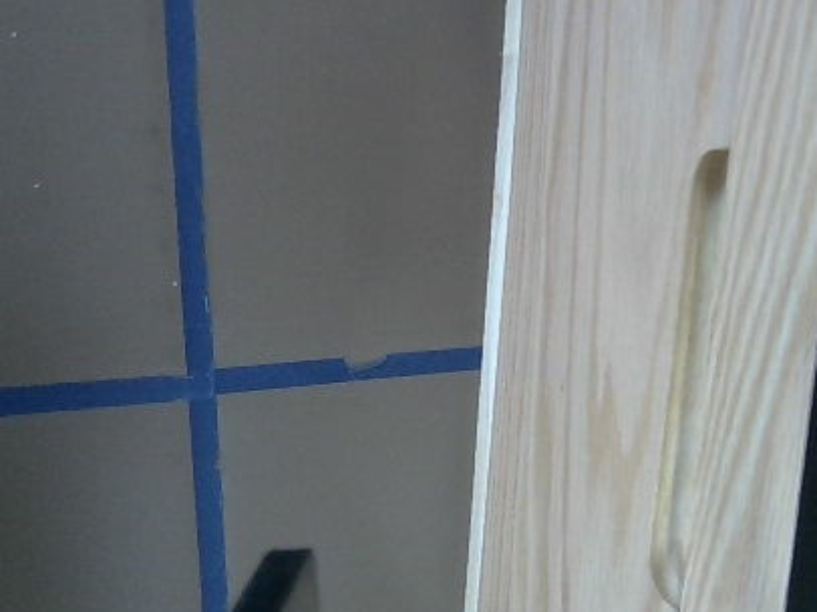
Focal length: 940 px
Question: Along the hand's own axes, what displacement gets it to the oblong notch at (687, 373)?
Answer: 28 mm to the right / 12 mm up / 98 mm forward

